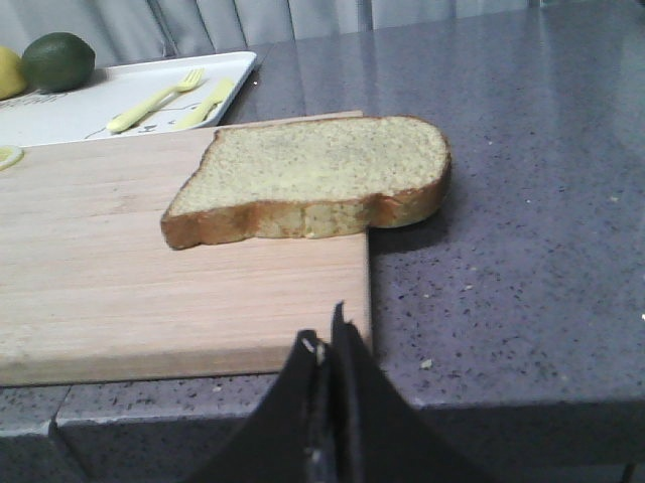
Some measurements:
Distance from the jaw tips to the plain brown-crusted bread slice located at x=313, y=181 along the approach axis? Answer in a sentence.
Along the gripper's pointing direction, the plain brown-crusted bread slice located at x=313, y=181 lies ahead of the fingertips by 146 millimeters.
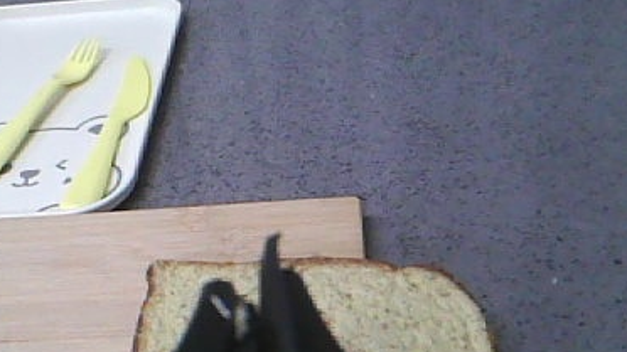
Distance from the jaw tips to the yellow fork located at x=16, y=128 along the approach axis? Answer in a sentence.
Along the gripper's pointing direction, the yellow fork located at x=16, y=128 lies ahead of the fingertips by 387 millimeters.
